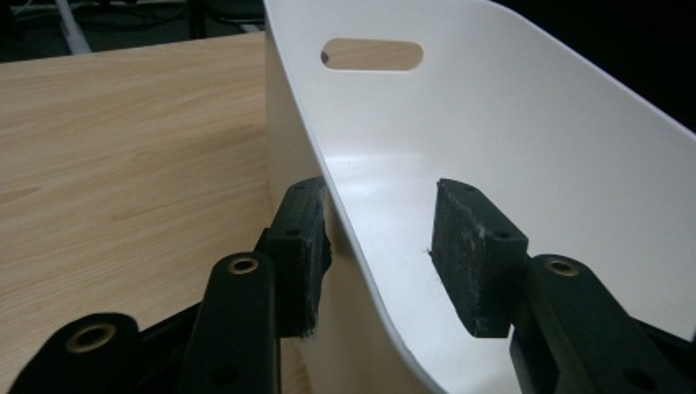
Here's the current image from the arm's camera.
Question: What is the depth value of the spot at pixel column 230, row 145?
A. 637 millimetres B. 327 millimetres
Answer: B

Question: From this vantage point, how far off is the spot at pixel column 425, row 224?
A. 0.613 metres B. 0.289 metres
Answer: B

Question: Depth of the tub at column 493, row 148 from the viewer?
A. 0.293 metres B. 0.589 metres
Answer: A

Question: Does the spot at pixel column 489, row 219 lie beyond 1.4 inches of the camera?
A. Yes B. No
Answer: A

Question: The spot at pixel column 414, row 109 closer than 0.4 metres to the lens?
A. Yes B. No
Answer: A

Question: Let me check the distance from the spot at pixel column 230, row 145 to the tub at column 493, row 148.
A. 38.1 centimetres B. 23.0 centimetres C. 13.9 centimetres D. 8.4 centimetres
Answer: B

